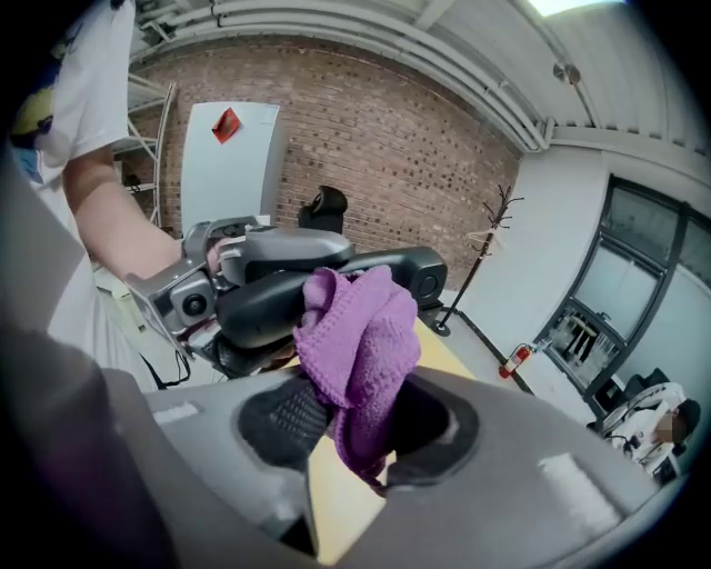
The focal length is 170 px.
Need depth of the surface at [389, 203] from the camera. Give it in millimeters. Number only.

1494

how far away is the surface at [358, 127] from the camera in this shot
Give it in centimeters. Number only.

110.2

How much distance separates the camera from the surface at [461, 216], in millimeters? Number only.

1677

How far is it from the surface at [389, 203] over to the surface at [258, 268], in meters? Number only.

1.602

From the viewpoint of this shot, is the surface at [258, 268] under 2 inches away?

Nope.

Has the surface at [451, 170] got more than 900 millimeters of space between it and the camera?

Yep.

